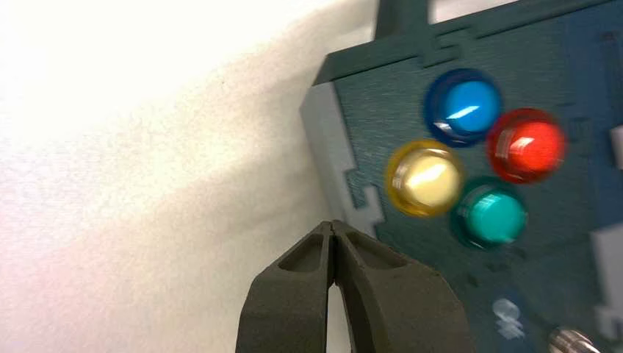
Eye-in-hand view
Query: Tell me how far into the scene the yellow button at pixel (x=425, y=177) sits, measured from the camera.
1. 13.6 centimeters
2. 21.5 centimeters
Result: 1
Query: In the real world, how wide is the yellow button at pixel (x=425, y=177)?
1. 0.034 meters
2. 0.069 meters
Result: 1
